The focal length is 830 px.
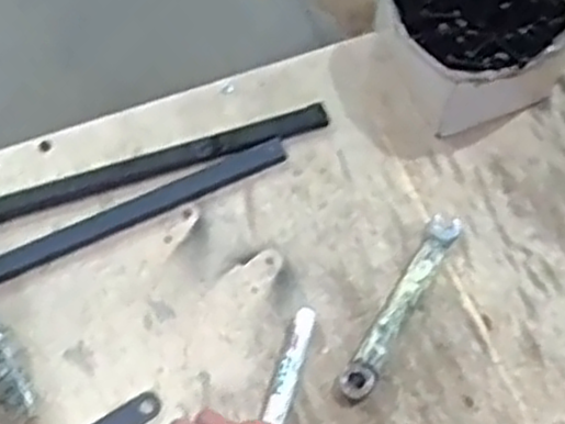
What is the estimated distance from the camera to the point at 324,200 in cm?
72.6

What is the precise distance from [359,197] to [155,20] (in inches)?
56.82

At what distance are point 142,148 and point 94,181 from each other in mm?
52

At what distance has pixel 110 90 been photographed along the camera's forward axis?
206.1 cm

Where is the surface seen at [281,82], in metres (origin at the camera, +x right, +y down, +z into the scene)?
(0.000, -0.124, 0.810)

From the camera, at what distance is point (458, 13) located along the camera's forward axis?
69.5cm

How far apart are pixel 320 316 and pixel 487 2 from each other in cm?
29.5

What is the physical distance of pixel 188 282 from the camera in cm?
69.4

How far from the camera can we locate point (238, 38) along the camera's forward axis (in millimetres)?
2011

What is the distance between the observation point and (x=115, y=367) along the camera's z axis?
0.665m

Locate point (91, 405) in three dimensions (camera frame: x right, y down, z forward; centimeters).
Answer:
(-15.0, 15.3, 65.2)

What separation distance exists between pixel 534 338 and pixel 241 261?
0.823 ft

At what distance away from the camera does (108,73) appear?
2055mm

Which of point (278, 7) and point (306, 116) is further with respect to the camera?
point (278, 7)

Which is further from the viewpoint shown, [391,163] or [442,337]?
[391,163]

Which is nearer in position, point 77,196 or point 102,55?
point 77,196

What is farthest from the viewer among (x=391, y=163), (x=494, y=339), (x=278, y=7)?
(x=278, y=7)

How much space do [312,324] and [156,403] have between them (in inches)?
5.42

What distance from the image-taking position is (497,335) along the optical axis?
0.669m

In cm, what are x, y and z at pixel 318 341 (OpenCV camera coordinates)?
(3.0, 10.5, 66.8)

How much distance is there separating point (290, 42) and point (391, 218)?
4.289 ft

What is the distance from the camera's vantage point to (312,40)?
1904mm

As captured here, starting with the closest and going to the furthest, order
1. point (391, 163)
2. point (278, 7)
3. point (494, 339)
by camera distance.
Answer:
point (494, 339) < point (391, 163) < point (278, 7)
